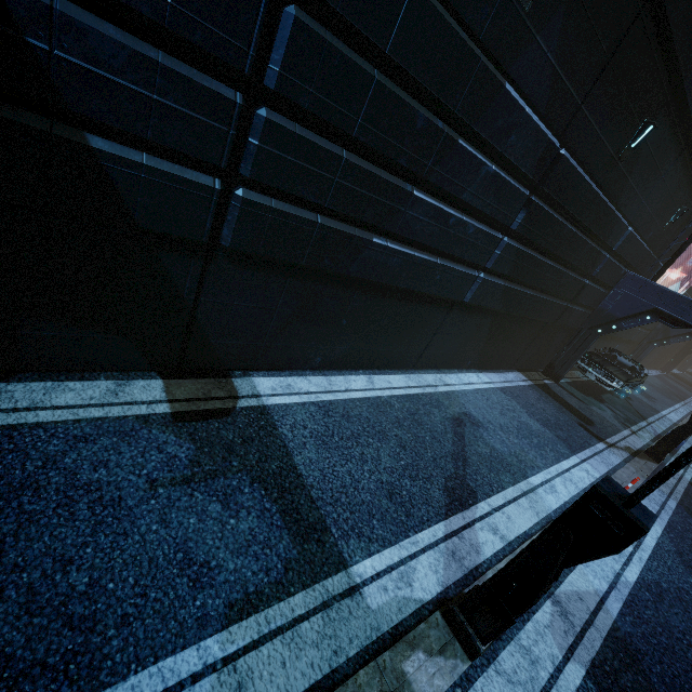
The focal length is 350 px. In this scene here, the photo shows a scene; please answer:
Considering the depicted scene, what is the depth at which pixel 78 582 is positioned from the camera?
119 inches

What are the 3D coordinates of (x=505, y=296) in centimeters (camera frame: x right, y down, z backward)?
(430, -133, -933)

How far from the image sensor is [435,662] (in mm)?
3688

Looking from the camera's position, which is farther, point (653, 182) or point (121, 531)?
point (653, 182)

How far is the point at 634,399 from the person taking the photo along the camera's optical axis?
18438 millimetres

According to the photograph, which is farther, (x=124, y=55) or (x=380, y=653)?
(x=380, y=653)

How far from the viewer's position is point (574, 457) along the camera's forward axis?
30.7ft

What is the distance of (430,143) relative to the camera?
207 inches

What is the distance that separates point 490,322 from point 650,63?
6.28 meters

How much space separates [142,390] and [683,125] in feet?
45.9

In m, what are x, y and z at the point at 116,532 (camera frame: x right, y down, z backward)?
(-2.29, 1.86, -3.45)

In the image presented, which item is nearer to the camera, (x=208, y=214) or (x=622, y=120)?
(x=208, y=214)

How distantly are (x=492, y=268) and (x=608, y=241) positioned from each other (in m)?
5.28

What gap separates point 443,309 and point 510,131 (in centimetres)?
385

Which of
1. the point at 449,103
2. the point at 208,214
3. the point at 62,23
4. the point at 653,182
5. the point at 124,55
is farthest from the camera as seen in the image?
the point at 653,182

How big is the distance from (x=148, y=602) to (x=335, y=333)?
4956mm

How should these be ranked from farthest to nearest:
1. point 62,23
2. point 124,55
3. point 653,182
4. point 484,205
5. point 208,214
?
point 653,182 > point 484,205 > point 208,214 > point 124,55 > point 62,23

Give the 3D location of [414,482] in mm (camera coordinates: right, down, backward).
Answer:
(1168, 2327, -5887)

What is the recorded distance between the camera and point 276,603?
11.6ft

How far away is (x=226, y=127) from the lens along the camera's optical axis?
380 cm

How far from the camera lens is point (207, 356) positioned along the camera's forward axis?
5766mm

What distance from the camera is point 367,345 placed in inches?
309

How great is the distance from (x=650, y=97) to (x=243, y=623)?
1206cm
